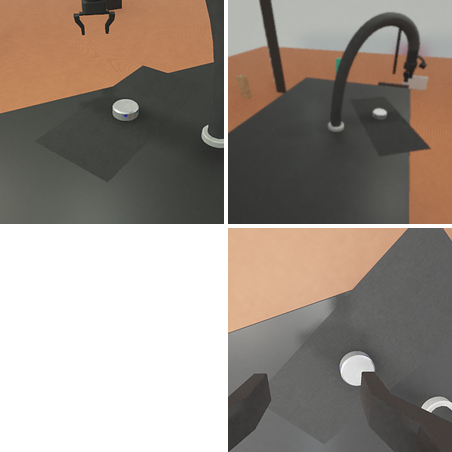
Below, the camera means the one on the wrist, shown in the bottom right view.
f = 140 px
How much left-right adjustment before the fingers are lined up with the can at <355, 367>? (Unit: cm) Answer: 7.5 cm to the right, roughly.
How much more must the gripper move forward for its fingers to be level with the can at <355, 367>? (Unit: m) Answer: 0.207 m forward.
